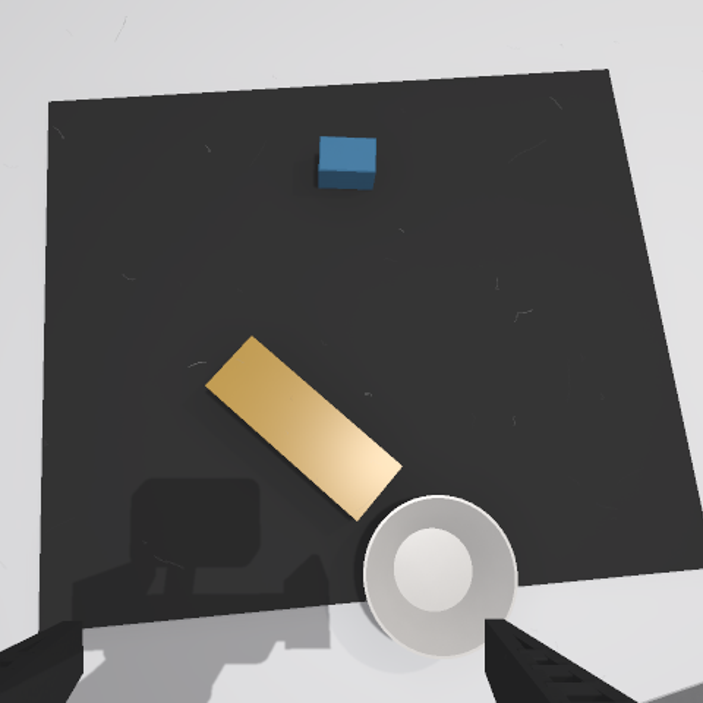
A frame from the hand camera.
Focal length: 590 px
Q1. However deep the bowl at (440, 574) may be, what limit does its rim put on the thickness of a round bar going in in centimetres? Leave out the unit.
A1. 8.6

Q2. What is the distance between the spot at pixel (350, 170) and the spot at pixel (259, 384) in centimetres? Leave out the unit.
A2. 15.6

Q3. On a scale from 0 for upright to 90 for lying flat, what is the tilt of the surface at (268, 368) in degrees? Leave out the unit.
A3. 90

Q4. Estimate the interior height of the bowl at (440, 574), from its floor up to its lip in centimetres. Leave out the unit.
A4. 2.2

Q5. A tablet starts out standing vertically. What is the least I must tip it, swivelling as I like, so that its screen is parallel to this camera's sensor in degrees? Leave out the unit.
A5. 77

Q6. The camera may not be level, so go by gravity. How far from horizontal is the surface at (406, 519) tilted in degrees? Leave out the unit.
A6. 50

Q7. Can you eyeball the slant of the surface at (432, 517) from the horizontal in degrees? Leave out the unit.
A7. 50

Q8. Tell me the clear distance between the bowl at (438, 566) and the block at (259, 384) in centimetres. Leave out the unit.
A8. 1.1

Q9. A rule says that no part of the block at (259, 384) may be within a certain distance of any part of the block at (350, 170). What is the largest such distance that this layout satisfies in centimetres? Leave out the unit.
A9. 12.2

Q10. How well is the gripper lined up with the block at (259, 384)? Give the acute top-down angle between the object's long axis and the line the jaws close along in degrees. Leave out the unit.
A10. 41

